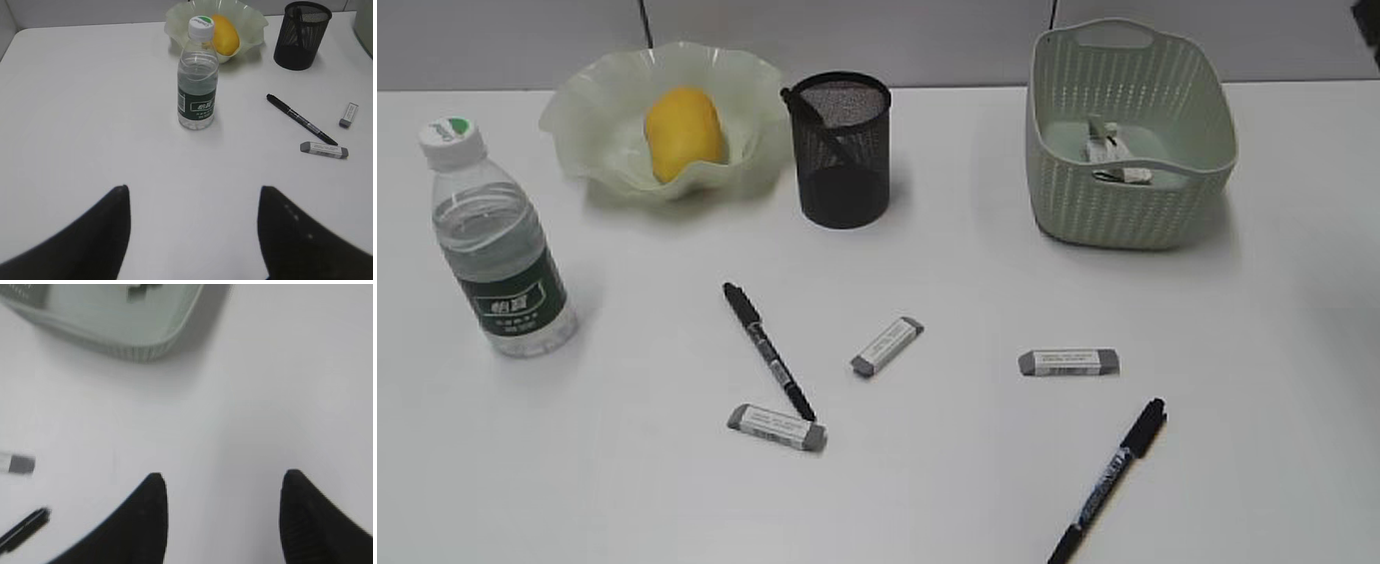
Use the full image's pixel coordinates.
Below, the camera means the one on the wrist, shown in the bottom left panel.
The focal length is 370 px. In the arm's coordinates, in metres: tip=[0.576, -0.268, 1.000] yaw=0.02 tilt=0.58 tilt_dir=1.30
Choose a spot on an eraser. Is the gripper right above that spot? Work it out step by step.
Eraser: pixel (8, 461)
Going straight down, the gripper lands at: (177, 481)
Gap right in the picture: about -0.134 m
Gap up in the picture: about 0.020 m
Picture right, in the arm's axes = (cos(yaw), sin(yaw)) = (cos(0.02), sin(0.02)) = (1.000, 0.020)
Picture up, in the arm's axes = (-sin(yaw), cos(yaw)) = (-0.020, 1.000)
Move = gap right * picture right + gap up * picture up = -0.134 * (1.000, 0.020) + 0.020 * (-0.020, 1.000) = (-0.134, 0.017) m
New position = tip + move = (0.576, -0.268) + (-0.134, 0.017) = (0.442, -0.251) m
Distance to move = sqrt((-0.134)^2 + 0.017^2) = 0.135 m
Lined up (within 0.02 m)? 0.135 >= 0.02, so no
